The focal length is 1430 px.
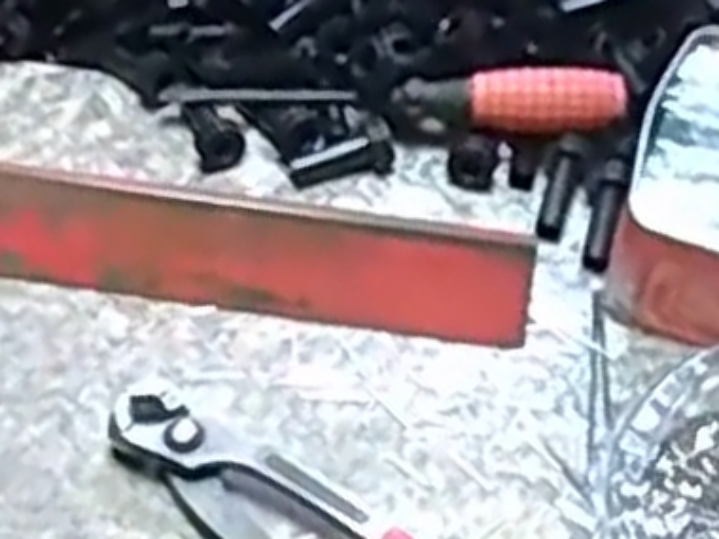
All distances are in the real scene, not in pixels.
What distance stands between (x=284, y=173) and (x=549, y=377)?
0.431 ft

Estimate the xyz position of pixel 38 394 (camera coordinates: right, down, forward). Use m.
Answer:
(-0.106, 0.041, 0.470)

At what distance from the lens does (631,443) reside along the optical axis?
0.44 m

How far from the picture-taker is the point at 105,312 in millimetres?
491

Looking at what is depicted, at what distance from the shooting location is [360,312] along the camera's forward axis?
1.600 ft

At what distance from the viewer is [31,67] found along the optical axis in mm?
568

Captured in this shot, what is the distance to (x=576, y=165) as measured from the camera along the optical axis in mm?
525

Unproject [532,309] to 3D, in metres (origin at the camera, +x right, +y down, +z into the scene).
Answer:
(0.060, 0.014, 0.498)

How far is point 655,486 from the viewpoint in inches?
17.02

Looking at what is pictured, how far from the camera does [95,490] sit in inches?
17.66

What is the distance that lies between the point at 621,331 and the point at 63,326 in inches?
7.49

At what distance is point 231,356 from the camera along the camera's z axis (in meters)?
0.48

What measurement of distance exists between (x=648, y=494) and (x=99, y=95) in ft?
0.86

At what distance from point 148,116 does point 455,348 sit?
6.14 inches

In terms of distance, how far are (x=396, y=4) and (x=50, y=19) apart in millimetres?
140

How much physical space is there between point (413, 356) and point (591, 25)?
0.482ft

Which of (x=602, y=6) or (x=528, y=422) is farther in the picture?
(x=602, y=6)

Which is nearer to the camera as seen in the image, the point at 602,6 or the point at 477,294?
the point at 477,294

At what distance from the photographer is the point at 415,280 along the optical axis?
1.583 feet

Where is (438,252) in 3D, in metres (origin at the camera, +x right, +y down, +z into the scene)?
(0.026, -0.005, 0.481)
